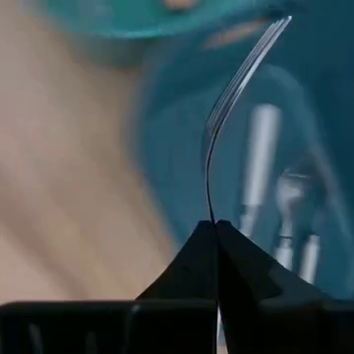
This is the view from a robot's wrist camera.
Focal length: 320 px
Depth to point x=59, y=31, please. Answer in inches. 9.0 inches
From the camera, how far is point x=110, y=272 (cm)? 24.9 centimetres
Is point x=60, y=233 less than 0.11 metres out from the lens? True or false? false
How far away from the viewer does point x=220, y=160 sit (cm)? 26.1 centimetres
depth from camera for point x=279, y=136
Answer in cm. 27.0 centimetres
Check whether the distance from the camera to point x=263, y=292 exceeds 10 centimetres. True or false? false
